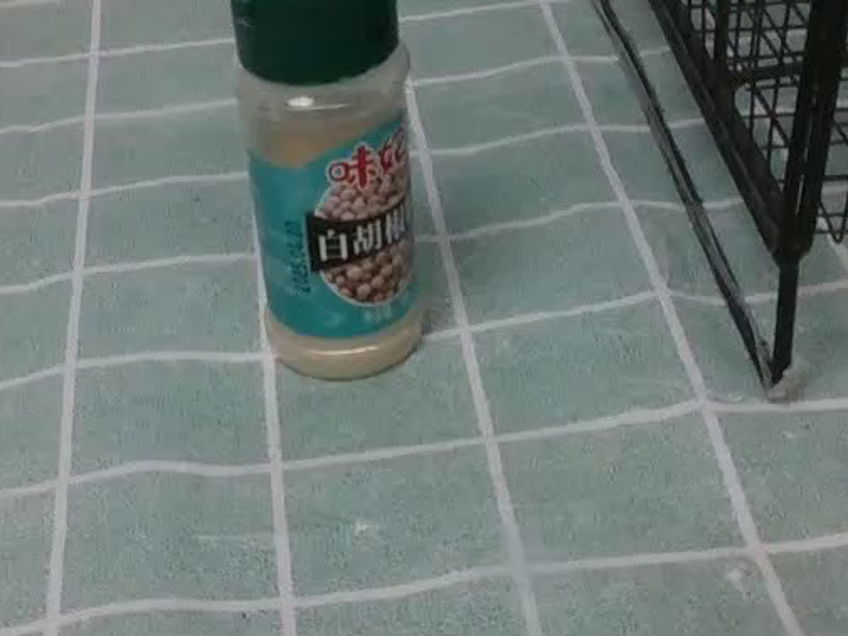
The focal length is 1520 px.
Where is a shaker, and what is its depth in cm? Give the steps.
Pixel: (328, 145)
Edges: (246, 145), (407, 133)
Size in the image = sqrt((407 - 246)^2 + (145 - 133)^2) = 161 px
Real size ≈ 3.5 cm
Depth = focal length * real size / size in the image = 1520 * 3.5 / 161 = 33.0 cm
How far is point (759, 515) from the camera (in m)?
0.31
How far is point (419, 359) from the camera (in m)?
0.36
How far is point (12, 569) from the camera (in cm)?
31.5
